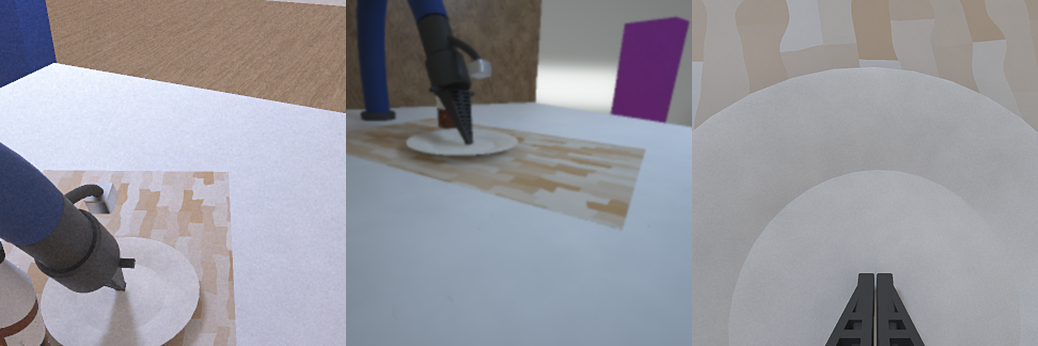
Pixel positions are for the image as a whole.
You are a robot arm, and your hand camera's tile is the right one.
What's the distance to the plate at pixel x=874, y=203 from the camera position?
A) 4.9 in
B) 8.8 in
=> A
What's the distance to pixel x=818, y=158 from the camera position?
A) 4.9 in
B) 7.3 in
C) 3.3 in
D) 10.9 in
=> A
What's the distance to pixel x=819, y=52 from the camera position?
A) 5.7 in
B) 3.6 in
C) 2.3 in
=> A
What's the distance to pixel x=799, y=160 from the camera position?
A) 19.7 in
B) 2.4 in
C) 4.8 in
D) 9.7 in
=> C
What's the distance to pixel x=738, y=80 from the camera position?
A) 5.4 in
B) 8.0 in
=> A
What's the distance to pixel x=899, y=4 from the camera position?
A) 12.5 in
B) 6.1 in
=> B
